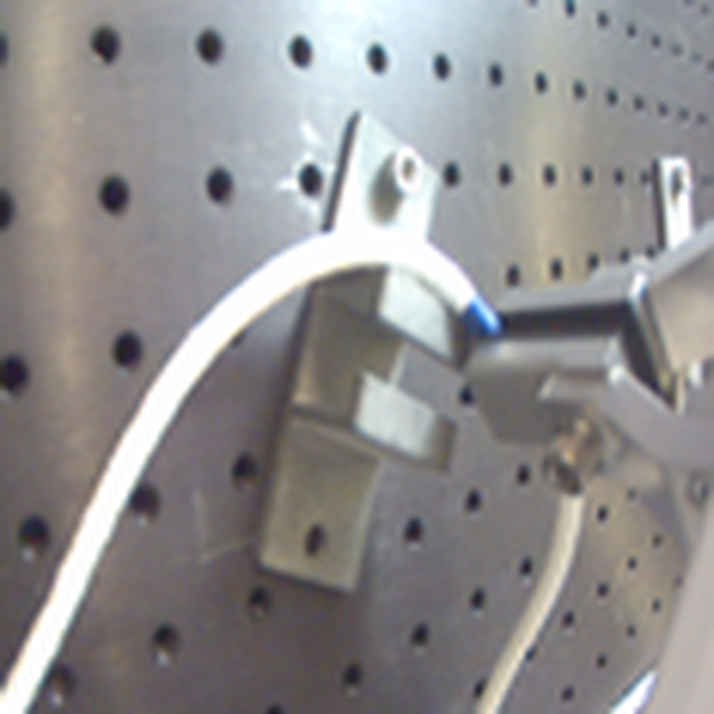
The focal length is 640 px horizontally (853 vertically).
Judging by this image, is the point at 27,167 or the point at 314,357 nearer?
the point at 27,167

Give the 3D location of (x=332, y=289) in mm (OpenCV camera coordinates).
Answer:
(-6, -12, 150)

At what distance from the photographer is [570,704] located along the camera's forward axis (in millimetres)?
230

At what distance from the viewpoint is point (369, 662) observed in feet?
0.551

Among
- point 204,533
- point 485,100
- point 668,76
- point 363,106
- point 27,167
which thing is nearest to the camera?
point 27,167

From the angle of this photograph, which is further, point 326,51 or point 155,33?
point 326,51

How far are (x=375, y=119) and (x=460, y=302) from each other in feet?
0.163

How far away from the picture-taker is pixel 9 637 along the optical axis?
11.2 cm

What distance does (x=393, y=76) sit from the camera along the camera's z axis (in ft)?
0.555

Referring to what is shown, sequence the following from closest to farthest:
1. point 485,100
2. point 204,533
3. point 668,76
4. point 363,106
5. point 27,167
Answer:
point 27,167
point 204,533
point 363,106
point 485,100
point 668,76

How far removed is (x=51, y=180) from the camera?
0.117 m

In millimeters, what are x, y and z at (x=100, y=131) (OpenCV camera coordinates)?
(-53, -35, 122)

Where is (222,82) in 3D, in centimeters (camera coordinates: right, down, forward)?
(-3.1, -4.7, 13.9)

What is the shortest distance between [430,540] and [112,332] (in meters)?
0.100

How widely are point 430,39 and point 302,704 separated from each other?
0.468ft

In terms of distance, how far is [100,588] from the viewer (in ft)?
0.407

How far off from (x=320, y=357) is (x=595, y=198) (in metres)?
0.135

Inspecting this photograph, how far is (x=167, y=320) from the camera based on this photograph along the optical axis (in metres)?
0.133

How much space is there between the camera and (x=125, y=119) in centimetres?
12.6

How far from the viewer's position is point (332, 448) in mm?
155

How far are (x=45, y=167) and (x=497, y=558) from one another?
156mm

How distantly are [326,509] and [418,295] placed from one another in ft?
0.151
